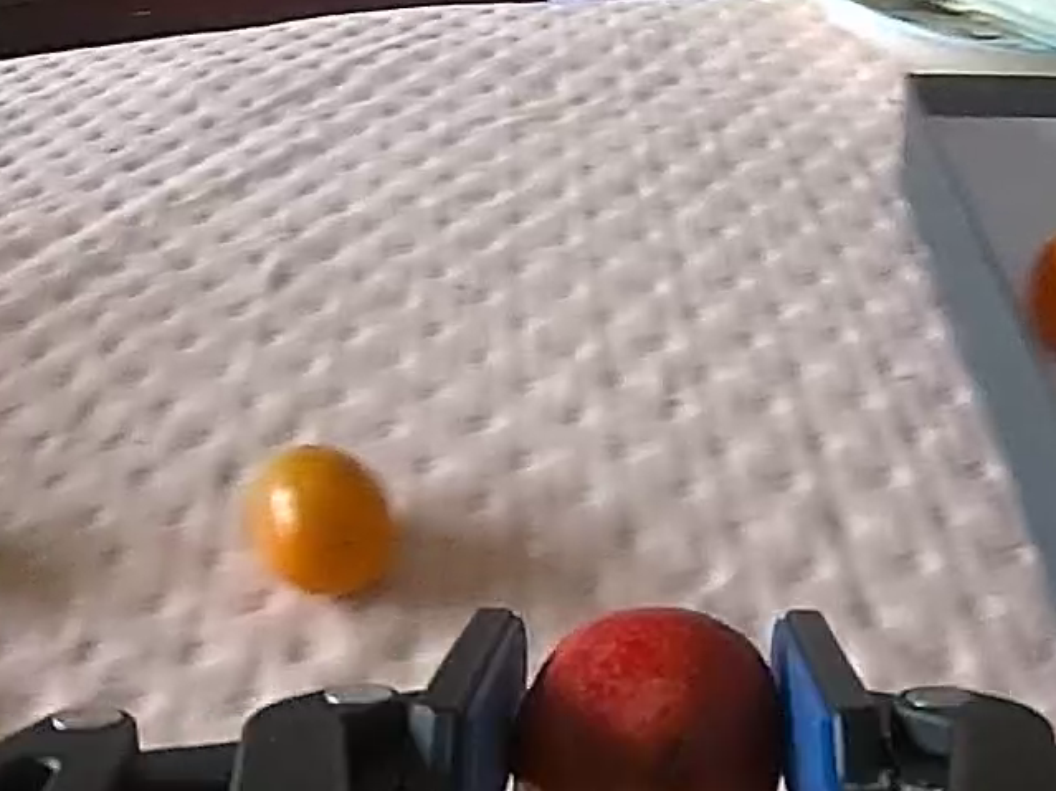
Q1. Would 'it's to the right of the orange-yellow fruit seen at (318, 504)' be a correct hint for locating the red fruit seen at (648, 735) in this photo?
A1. Yes.

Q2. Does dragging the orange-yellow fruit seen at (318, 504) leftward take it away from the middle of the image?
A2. Yes.

